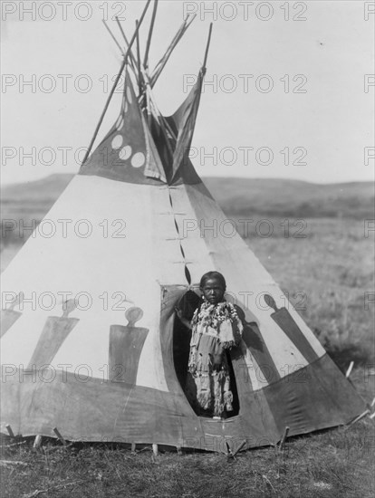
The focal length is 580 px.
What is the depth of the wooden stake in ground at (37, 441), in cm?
518.8
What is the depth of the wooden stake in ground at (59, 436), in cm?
512.1
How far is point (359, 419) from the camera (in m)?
6.070
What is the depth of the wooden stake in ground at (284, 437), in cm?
543.0
